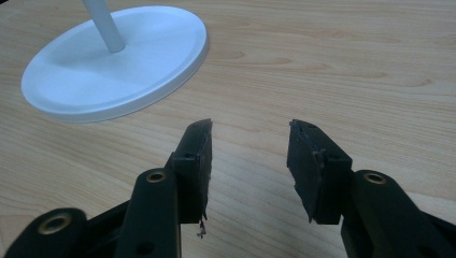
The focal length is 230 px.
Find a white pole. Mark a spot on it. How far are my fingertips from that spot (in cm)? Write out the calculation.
Where the fingertips would meet: at (246, 142), depth ~ 11.2 cm
White pole: at (108, 33), depth ~ 25.2 cm
Forward = object depth - fingertip depth = 25.2 - 11.2 = 14.0 cm
Right of the fingertips ~ -13.8 cm
Down from the fingertips ~ -10.9 cm
Distance = sqrt(forward**2 + right**2 + down**2) = sqrt(14.0**2 + (-13.8)**2 + (-10.9)**2) = 22.5 cm
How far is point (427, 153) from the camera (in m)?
0.155
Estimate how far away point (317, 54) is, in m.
0.236
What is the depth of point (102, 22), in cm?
24.2
